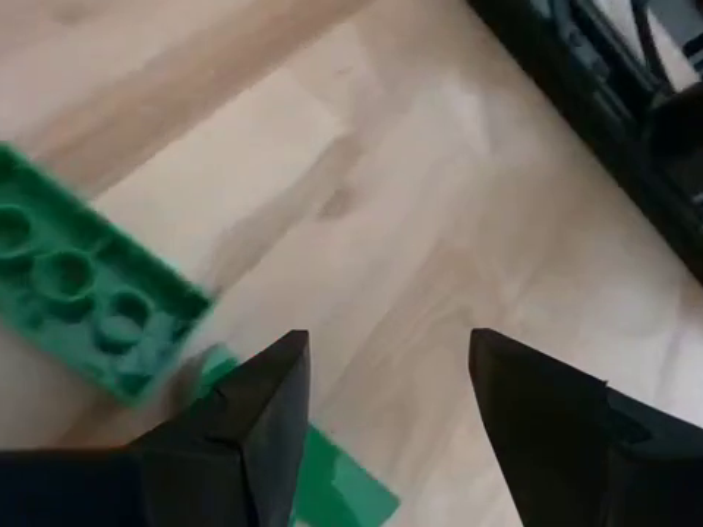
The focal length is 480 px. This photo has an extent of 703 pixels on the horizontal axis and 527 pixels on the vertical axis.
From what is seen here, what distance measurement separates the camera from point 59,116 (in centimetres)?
13.7

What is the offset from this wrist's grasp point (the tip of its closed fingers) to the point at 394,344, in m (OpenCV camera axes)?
(0.007, 0.011, 0.063)

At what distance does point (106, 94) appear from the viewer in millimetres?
146

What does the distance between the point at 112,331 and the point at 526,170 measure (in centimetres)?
20.6

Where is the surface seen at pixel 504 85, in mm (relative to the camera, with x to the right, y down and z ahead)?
(82, -95, 253)

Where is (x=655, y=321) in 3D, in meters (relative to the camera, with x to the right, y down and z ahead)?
(0.168, 0.032, 0.262)

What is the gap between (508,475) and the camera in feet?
0.285

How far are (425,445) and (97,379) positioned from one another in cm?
11.1

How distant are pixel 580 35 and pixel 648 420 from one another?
0.269 meters

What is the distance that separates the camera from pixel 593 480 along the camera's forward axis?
6.3 centimetres

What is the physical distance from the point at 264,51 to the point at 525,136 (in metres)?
0.143

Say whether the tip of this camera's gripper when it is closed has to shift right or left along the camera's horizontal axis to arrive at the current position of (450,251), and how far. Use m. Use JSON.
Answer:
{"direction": "right", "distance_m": 0.032}

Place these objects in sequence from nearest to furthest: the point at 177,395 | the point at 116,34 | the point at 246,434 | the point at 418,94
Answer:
the point at 246,434 < the point at 177,395 < the point at 116,34 < the point at 418,94

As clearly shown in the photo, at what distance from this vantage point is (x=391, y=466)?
6.25 inches

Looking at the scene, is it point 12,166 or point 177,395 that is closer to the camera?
point 12,166

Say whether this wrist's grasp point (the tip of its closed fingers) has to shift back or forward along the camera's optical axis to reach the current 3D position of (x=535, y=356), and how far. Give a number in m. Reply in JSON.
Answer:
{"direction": "back", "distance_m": 0.019}

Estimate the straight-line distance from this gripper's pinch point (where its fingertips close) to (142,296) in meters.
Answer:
0.061

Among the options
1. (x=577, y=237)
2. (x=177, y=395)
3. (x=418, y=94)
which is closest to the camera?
(x=177, y=395)

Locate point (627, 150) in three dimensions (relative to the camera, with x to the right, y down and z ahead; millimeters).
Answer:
(154, -63, 264)

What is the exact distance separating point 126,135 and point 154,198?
0.022 metres

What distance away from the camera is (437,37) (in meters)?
0.237

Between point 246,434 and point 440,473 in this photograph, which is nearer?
point 246,434

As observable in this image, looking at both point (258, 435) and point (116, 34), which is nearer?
point (258, 435)

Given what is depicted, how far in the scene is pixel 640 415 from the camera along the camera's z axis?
67 millimetres

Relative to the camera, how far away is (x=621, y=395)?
0.074m

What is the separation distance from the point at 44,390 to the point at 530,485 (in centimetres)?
11.5

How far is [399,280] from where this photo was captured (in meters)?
0.182
